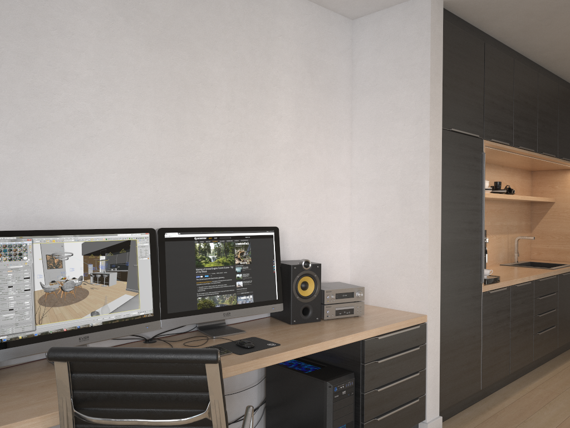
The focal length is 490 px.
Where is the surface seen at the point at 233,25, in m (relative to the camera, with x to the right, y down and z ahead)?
(-0.28, -1.03, 2.70)

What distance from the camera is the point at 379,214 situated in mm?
3249

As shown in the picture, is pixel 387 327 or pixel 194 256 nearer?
pixel 194 256

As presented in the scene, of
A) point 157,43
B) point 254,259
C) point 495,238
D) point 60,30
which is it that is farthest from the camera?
point 495,238

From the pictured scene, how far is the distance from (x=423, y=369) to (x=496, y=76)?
2191 millimetres

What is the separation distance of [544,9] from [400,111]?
46.3 inches

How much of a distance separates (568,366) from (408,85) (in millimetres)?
3120

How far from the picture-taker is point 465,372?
11.0ft

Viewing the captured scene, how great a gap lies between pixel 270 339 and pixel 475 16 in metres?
2.56

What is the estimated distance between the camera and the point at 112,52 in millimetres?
2226

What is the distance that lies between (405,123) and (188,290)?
1716mm

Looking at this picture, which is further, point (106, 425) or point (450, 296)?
point (450, 296)

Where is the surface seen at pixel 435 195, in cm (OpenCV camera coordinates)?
(93, -12, 305)

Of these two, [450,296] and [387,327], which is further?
[450,296]

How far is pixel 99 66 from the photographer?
2.19 metres

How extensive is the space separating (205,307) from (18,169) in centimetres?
102

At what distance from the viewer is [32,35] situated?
6.53 ft

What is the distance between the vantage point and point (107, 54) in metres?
2.21

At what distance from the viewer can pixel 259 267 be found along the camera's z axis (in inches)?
103

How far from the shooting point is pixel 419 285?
9.95 ft

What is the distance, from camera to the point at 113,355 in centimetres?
131

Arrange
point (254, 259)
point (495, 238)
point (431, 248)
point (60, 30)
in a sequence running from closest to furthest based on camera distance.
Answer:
point (60, 30), point (254, 259), point (431, 248), point (495, 238)

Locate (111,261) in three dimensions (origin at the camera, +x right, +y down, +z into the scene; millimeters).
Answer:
(-737, 199, 2092)
